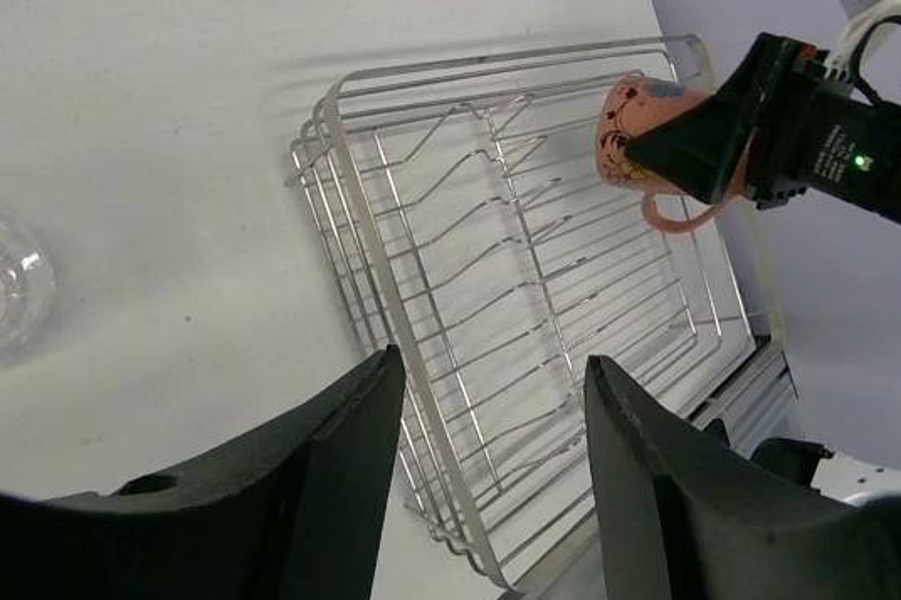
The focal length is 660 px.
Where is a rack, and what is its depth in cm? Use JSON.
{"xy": [481, 249], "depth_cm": 53.2}
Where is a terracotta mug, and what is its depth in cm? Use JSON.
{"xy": [642, 103], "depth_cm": 44.5}
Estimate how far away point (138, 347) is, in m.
0.35
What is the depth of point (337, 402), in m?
0.11
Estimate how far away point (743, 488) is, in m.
0.08
